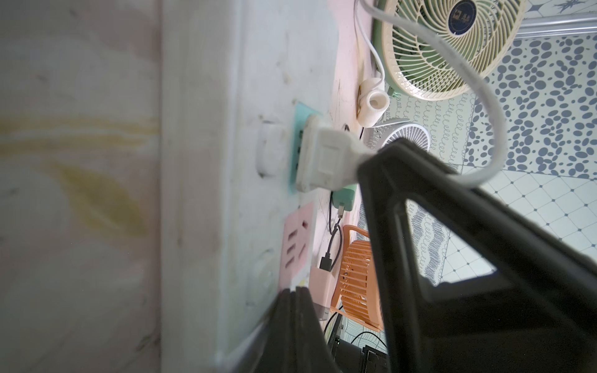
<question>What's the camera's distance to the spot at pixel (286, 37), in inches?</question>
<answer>That's 2.4 in.</answer>
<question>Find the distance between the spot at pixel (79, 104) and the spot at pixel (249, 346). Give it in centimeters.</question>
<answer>Straight line: 8.2 cm.</answer>
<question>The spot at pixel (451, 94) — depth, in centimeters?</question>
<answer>39.8 cm or so.</answer>
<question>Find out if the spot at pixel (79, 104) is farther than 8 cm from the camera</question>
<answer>Nope.</answer>
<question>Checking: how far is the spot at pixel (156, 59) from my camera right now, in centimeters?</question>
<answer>About 5.9 cm.</answer>
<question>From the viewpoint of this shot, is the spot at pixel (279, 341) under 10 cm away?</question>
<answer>Yep.</answer>
